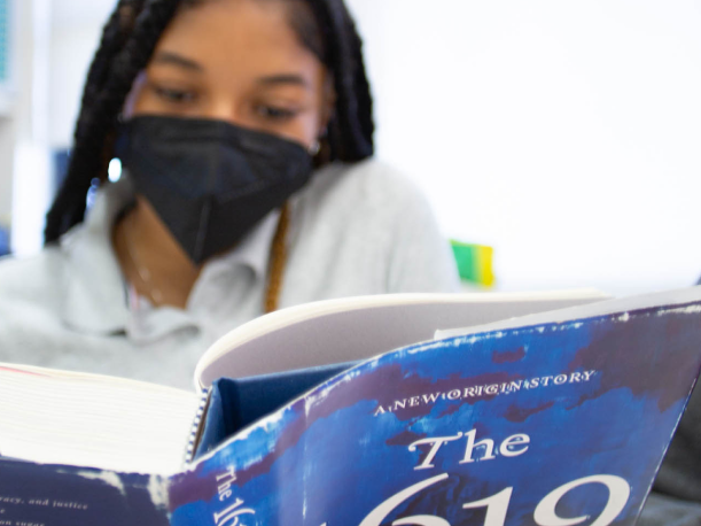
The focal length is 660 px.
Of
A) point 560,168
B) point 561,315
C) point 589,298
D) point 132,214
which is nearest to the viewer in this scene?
point 561,315

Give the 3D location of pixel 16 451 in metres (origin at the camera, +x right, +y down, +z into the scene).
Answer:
(-0.14, 0.08, 0.26)

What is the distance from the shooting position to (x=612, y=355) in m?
0.32

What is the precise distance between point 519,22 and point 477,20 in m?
0.12

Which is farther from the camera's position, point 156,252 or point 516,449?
point 156,252

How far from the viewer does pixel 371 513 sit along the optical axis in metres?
0.33

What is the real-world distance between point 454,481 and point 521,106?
155cm

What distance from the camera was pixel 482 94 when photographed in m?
1.82

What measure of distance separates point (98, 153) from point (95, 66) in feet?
0.37

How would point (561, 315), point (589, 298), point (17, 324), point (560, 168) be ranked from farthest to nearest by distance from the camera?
point (560, 168)
point (17, 324)
point (589, 298)
point (561, 315)

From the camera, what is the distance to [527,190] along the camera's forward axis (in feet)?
5.64

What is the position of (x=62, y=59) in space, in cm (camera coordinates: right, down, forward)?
(-113, -80, 253)

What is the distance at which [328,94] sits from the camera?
3.14 ft

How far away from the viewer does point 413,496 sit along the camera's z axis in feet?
1.08

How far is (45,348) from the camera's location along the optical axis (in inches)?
30.8

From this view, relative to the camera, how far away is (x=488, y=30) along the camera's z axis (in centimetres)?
182

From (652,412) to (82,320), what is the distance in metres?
0.66

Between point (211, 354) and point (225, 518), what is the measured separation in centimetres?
8

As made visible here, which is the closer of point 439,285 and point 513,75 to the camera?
point 439,285

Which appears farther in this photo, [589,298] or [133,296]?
[133,296]

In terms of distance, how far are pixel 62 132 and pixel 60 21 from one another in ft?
1.45

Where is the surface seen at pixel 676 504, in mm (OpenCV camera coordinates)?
(270, 202, 573)

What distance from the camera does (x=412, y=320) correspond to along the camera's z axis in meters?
0.35
